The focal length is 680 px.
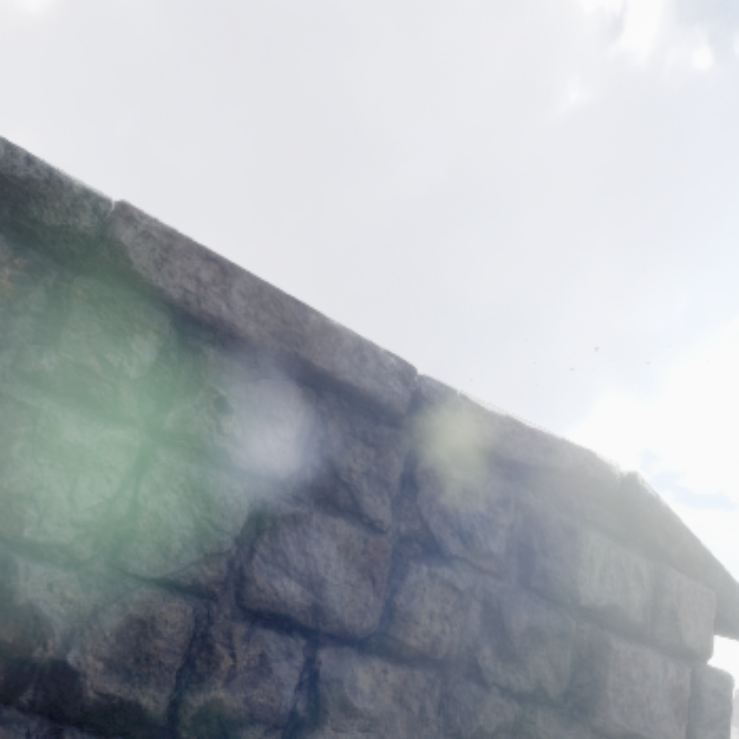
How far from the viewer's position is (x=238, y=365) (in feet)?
7.63

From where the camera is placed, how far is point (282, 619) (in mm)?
2154

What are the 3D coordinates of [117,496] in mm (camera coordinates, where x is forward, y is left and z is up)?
(1994, 748, -387)

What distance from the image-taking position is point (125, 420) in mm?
2073

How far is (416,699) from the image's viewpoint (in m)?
2.33

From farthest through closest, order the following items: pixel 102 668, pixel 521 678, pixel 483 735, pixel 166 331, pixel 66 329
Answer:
pixel 521 678, pixel 483 735, pixel 166 331, pixel 66 329, pixel 102 668

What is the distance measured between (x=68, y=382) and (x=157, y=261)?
49 cm

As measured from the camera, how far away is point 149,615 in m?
1.94

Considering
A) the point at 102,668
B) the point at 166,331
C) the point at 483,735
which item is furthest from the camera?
the point at 483,735

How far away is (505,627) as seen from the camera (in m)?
2.63

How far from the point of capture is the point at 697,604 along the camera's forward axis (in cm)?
325

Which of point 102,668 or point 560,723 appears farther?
point 560,723

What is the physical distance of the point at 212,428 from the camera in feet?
7.26

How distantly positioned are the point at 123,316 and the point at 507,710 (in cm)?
203

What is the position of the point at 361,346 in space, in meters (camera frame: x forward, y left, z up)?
(2.57, 0.03, 0.07)

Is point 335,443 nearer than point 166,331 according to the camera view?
No

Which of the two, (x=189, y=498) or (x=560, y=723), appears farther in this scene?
(x=560, y=723)

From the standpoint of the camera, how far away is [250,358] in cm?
236

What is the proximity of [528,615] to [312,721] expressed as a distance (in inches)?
41.3

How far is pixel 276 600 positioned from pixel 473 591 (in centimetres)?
85

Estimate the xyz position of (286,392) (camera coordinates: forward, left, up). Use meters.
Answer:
(2.40, 0.29, -0.09)

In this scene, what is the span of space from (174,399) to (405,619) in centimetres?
114

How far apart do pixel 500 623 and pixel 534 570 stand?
0.29 m
